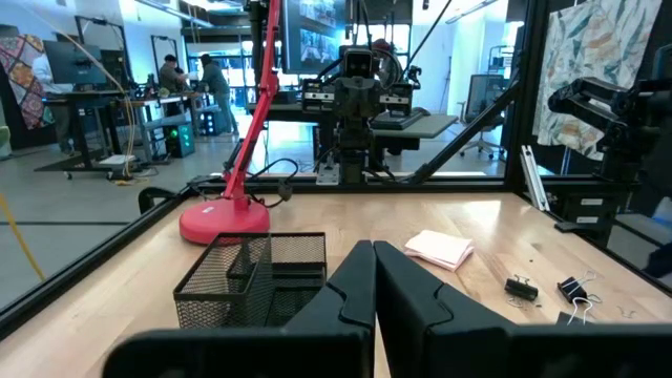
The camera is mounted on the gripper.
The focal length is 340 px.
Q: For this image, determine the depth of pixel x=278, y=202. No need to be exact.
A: 72 cm
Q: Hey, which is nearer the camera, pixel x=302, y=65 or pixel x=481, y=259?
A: pixel x=481, y=259
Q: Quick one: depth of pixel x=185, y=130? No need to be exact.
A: 437 cm
